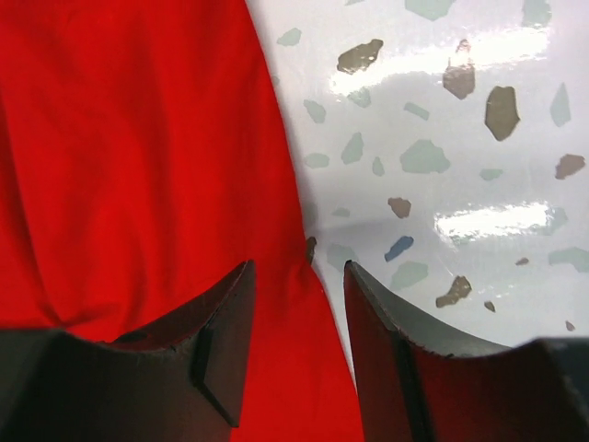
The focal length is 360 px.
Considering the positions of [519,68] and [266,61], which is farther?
[266,61]

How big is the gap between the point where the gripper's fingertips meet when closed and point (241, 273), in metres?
0.03

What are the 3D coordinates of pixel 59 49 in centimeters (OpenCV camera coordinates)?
(-11.4, -8.3, 16.8)

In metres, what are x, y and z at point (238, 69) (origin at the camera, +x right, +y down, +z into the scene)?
(-0.027, -0.067, 0.154)

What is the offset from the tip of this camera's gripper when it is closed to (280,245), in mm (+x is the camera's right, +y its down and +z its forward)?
(-9, -9, 28)

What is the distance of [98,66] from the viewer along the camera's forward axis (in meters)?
0.17

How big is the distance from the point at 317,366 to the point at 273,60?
0.504 ft

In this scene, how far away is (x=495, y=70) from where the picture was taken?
0.14 m

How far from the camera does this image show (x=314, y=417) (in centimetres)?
20.3

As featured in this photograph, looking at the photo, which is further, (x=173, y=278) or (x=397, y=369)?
(x=173, y=278)

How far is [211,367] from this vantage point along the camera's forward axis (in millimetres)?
79

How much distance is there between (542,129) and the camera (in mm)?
140

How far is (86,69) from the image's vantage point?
0.17m

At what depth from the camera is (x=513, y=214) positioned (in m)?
0.15

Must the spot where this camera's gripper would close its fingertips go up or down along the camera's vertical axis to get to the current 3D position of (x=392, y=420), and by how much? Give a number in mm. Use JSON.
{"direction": "down", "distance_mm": 22}

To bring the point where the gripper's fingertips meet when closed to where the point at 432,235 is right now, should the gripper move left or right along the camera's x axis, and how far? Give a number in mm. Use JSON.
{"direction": "right", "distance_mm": 60}

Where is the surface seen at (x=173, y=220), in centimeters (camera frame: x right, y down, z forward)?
(-6.6, -0.3, 18.4)

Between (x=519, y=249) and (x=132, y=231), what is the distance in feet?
0.62

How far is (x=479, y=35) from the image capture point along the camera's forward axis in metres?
0.14

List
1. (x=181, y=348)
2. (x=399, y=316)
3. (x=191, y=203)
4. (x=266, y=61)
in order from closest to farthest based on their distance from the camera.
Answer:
(x=181, y=348) < (x=399, y=316) < (x=266, y=61) < (x=191, y=203)

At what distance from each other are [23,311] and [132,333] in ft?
0.70

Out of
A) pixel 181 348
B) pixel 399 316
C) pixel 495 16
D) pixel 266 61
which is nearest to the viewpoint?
pixel 181 348

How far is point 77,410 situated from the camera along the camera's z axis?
0.127ft

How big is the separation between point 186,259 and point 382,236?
10.1 cm

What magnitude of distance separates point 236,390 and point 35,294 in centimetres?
18.5

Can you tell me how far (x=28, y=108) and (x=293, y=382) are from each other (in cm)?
19.9

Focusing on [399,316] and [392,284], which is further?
[392,284]
